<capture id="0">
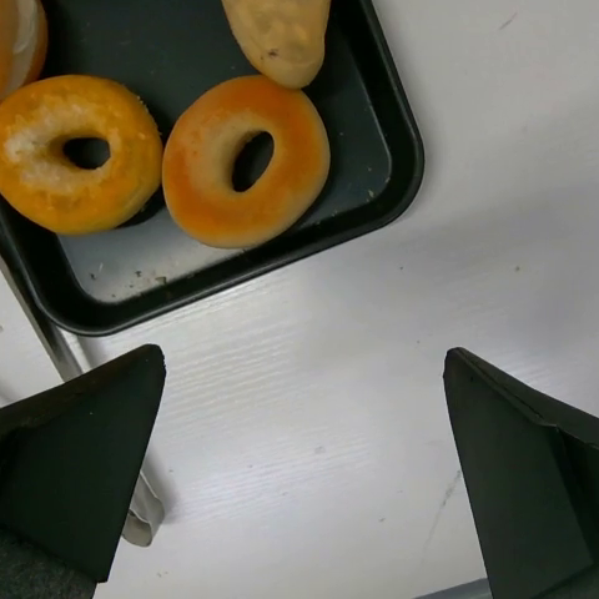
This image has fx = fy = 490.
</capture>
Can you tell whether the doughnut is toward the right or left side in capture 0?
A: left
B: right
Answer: A: left
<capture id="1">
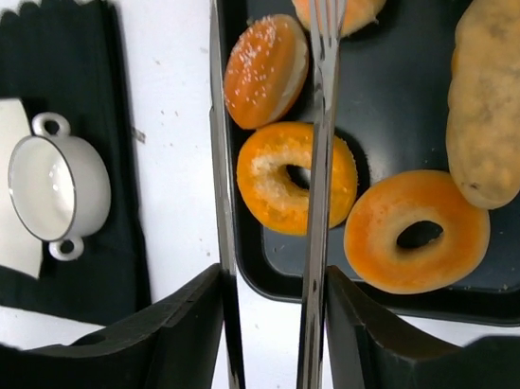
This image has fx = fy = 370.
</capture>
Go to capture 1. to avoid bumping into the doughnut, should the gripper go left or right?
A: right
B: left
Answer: B: left
